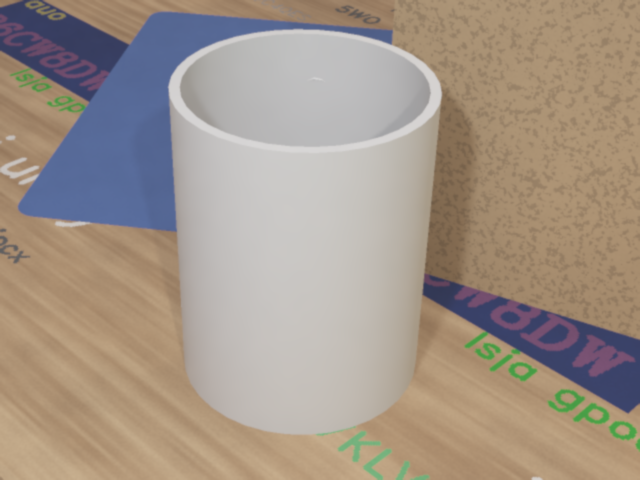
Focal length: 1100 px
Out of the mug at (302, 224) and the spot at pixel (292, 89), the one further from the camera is the spot at pixel (292, 89).
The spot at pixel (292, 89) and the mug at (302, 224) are 0.07m apart.
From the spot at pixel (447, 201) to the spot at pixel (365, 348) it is 0.08m.
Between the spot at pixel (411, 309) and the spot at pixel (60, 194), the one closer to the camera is the spot at pixel (411, 309).
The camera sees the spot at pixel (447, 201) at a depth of 0.38m.
